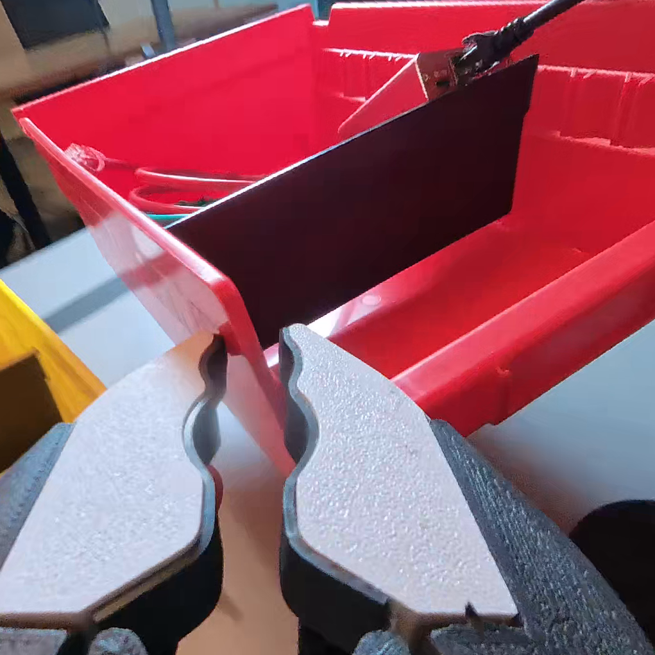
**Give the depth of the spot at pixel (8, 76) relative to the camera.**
164.5 centimetres or so.

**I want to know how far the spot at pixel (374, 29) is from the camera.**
Depth: 32.8 centimetres.

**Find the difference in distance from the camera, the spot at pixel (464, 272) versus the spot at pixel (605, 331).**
The gap is 9.3 centimetres.

